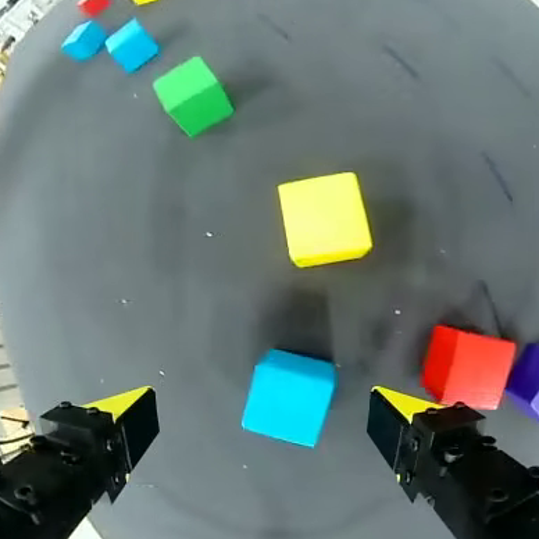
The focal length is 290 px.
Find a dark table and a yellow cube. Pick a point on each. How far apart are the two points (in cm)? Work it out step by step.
Dark table: at (264, 174), depth ≈ 14.0 cm
Yellow cube: at (325, 218), depth ≈ 10.4 cm
Difference across the image ≈ 4.0 cm
Depth difference = 14.0 - 10.4 = 3.6 cm
Total distance = √(difference across the image² + depth difference²) = √(4.0² + 3.6²) = 5.4 cm
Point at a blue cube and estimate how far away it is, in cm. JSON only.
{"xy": [289, 396], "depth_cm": 10.4}
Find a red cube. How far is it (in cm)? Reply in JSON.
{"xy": [468, 367], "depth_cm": 9.2}
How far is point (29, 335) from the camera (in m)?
0.173
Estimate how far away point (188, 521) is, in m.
0.145
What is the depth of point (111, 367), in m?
0.155
